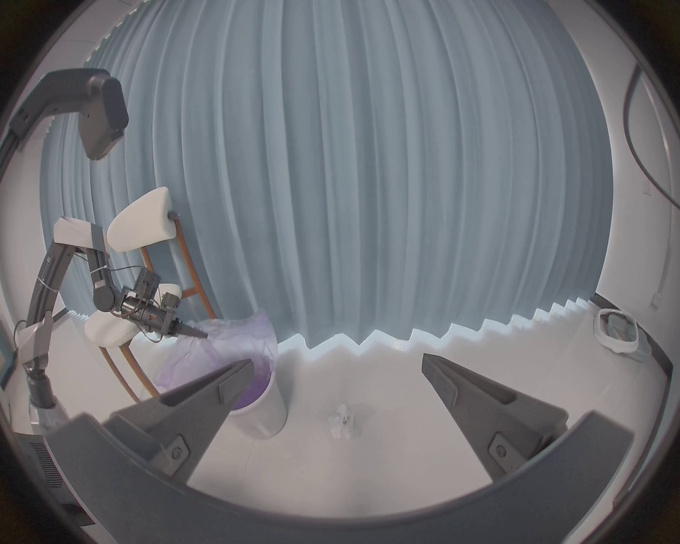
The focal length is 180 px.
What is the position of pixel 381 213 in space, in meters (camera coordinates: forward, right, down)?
(0.596, 0.142, -0.203)

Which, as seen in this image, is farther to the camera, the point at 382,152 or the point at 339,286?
the point at 339,286

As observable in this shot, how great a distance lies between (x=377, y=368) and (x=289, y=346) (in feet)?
1.398

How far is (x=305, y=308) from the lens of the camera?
74.9 centimetres

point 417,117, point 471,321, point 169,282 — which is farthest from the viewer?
point 471,321

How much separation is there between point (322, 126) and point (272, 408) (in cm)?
87.9

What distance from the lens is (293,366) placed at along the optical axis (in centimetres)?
72.7

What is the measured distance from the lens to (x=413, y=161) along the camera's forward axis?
1.712 ft

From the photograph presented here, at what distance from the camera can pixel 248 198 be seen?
23.16 inches

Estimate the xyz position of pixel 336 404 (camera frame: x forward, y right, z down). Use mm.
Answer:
(565, -12, 465)

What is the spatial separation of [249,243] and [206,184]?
11.23 inches

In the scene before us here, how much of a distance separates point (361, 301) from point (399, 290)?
161 millimetres

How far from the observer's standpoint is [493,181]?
1.788 feet

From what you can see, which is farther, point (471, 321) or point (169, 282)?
point (471, 321)

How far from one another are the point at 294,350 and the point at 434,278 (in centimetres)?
69.9

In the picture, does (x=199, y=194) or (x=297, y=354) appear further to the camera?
(x=297, y=354)

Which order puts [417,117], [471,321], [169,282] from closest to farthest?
[417,117], [169,282], [471,321]

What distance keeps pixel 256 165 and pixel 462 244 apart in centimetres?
82.2

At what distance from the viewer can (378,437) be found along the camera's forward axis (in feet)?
1.457

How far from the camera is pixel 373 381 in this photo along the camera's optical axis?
0.645 m

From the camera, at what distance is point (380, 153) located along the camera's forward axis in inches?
21.06

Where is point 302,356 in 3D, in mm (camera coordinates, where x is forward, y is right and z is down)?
(778, -166, 376)

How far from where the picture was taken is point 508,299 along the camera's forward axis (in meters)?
0.774
